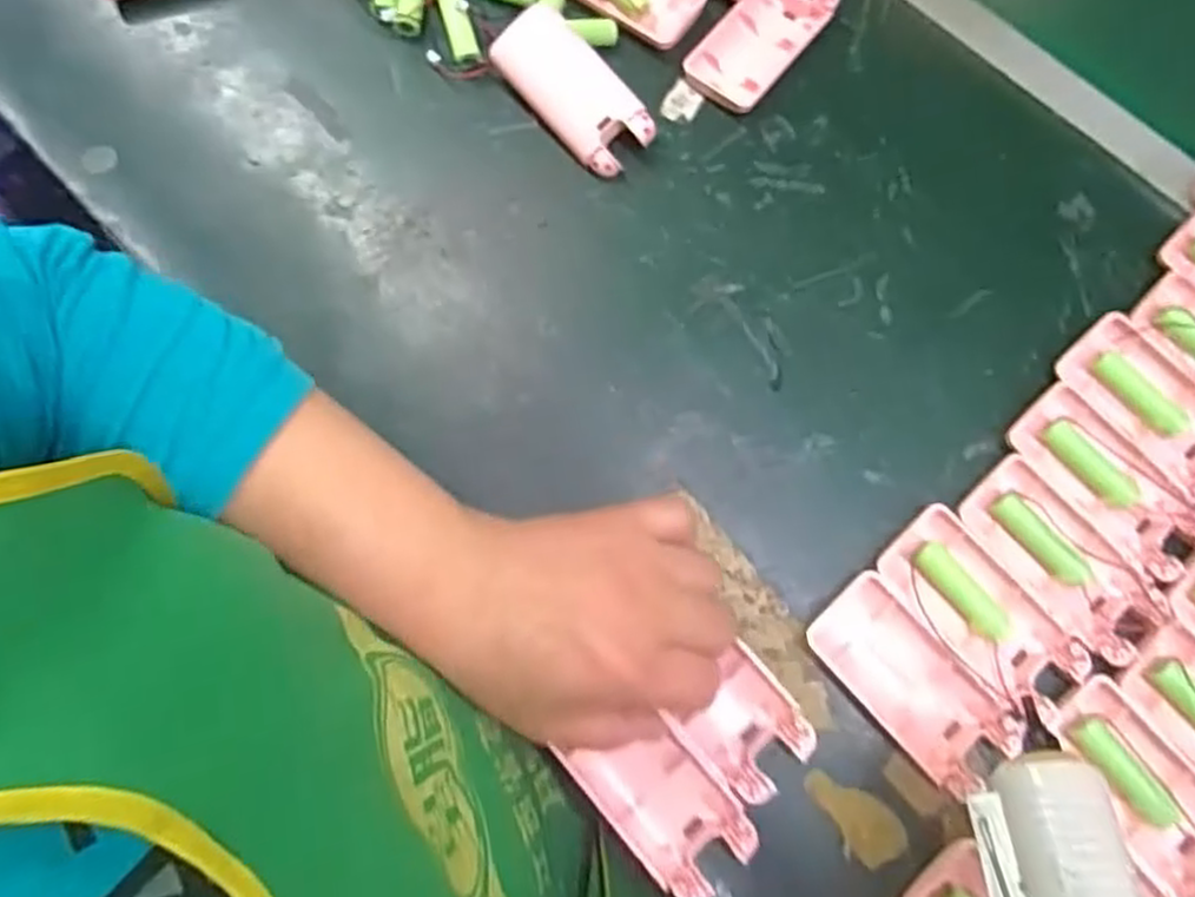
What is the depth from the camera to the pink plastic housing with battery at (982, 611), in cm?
38.4
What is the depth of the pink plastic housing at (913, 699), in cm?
37.8
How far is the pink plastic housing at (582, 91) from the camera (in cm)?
45.7
